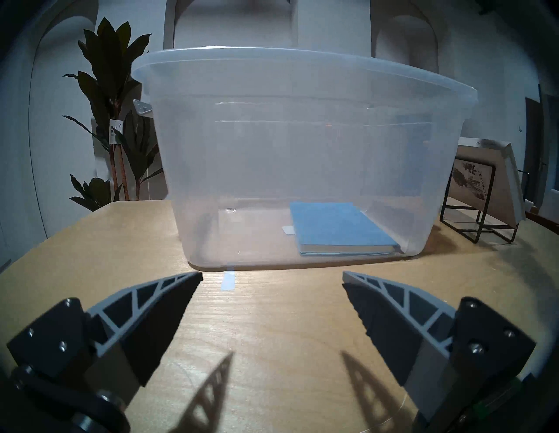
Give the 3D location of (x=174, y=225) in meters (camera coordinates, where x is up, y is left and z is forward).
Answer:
(-0.019, 0.191, 0.393)

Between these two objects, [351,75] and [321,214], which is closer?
[351,75]

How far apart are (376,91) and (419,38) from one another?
2.076 m

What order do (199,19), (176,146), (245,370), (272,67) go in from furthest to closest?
(199,19) > (176,146) > (272,67) > (245,370)

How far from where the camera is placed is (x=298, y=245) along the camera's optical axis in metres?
0.253

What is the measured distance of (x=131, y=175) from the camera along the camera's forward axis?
45.25 inches

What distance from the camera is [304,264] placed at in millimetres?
269

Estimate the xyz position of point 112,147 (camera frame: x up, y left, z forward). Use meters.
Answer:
(0.359, 0.867, 1.020)

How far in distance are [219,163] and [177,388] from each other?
0.615 feet

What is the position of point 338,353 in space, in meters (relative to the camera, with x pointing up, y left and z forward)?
(-0.108, -0.049, 0.154)

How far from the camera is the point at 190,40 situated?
1.210m

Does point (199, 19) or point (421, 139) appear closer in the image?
point (421, 139)

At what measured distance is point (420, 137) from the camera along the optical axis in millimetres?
215

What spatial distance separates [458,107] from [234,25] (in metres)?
1.592

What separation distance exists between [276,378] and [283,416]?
27mm

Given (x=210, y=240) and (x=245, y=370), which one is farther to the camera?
(x=210, y=240)

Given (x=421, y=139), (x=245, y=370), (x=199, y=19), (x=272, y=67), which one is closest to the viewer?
(x=245, y=370)

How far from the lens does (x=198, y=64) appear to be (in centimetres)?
16.0

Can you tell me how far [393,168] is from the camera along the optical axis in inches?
8.89

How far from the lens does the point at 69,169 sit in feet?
3.872

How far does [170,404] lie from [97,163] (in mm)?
1561

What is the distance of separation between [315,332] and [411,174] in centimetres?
20.1

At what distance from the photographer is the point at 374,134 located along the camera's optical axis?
20.8 centimetres
